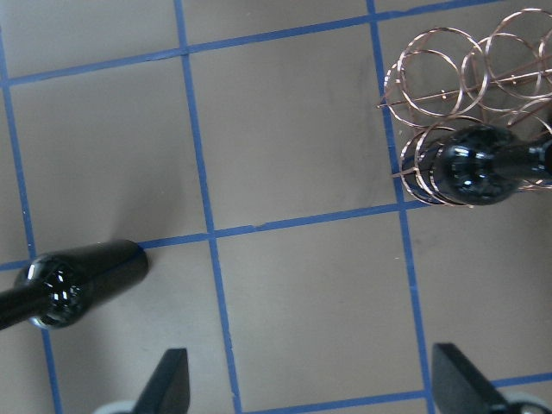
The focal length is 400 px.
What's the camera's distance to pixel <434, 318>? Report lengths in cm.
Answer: About 50.5 cm.
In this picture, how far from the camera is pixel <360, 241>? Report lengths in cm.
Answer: About 50.7 cm.
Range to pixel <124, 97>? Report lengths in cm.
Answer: About 51.7 cm.
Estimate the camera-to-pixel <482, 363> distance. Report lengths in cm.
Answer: About 50.3 cm.
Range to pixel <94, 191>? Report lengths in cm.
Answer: About 52.2 cm.
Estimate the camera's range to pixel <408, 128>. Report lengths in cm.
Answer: About 50.2 cm.
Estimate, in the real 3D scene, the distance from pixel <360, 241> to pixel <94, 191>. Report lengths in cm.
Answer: About 35.2 cm.
